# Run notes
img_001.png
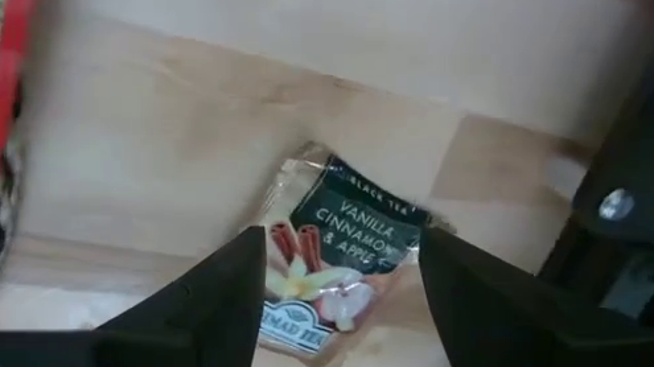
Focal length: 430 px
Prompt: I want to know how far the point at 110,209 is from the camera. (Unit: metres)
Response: Looks like 0.121 m.

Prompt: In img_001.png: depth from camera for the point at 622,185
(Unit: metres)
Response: Its depth is about 0.115 m.

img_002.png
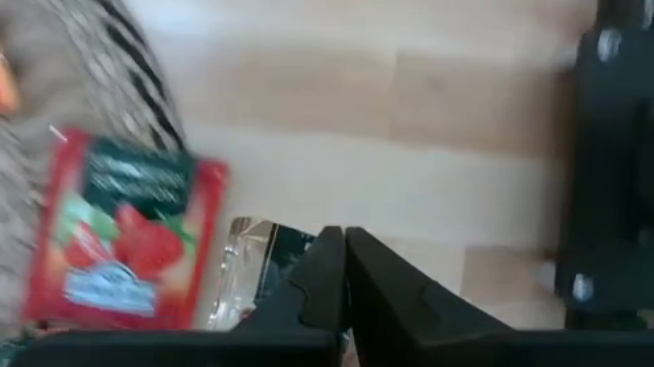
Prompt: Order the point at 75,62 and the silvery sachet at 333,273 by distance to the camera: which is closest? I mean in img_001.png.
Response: The point at 75,62 sits closer.

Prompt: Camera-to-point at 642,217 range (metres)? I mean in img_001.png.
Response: Estimated at 0.119 m.

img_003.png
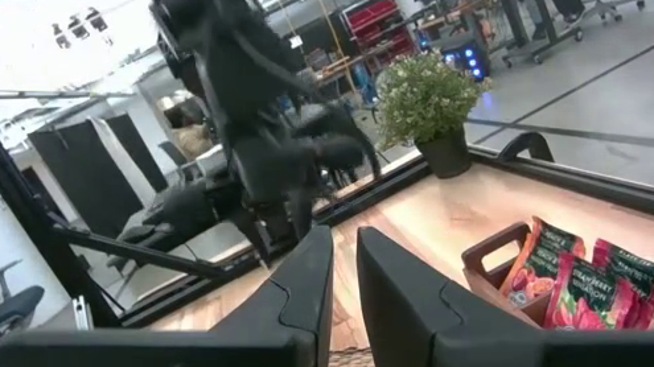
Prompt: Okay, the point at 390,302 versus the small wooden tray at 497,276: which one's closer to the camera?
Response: It looks like the point at 390,302 is nearer.

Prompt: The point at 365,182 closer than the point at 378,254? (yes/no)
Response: No

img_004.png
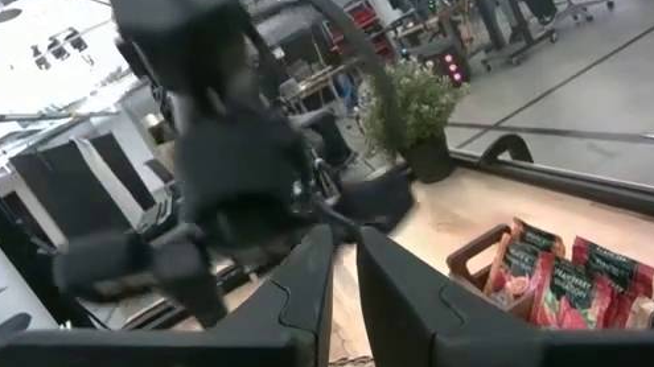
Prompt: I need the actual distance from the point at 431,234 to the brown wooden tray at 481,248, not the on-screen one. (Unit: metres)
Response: Around 0.191 m, point to point.

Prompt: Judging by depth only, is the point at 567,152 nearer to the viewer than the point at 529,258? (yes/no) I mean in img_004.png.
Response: No

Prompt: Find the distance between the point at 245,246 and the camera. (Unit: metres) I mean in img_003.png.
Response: About 0.840 m.

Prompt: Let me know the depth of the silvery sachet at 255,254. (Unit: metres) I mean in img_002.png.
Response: The silvery sachet at 255,254 sits about 0.183 m away.

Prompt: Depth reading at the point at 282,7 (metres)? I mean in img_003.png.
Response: 4.025 m, roughly.

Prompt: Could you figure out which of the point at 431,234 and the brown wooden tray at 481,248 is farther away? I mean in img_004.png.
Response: Farther: the point at 431,234

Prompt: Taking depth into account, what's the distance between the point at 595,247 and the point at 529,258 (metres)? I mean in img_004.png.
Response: ~0.061 m

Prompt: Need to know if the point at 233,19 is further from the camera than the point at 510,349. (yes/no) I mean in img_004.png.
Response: Yes

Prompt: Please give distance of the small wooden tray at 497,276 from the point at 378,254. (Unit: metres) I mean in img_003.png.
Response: Best guess: 0.372 m.

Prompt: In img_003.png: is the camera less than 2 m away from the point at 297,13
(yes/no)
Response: No

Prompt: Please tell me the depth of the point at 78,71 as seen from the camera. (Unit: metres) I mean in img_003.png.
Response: 3.750 m or so.

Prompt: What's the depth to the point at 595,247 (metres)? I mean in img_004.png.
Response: Its depth is about 0.320 m.

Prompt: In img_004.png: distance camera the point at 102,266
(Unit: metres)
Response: 0.204 m.

